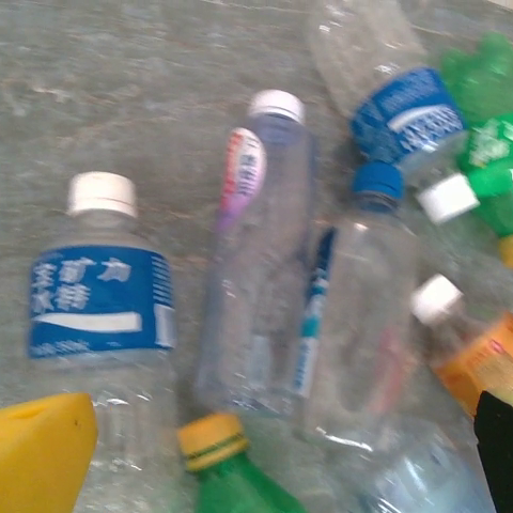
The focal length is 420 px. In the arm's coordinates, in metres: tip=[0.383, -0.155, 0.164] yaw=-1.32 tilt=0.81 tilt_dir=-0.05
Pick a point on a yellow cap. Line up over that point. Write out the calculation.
Yellow cap: at (212, 437)
Where the gripper would land: (216, 402)
Gap right in the image ~ -0.001 m
Gap up in the image ~ -0.015 m
Image right, in the arm's axes = (cos(yaw), sin(yaw)) = (cos(-1.32), sin(-1.32)) = (0.248, -0.969)
Image up, in the arm's axes = (-sin(yaw), cos(yaw)) = (0.969, 0.248)
Move = gap right * image right + gap up * image up = -0.001 * (0.248, -0.969) + (-0.015) * (0.969, 0.248) = (-0.015, -0.003) m
Goal = tip + move = (0.383, -0.155) + (-0.015, -0.003) = (0.368, -0.158) m
Length of the move = sqrt((-0.015)**2 + (-0.003)**2) = 0.015 m
Lined up before moving (within 0.02 m)? 0.015 < 0.02, so yes
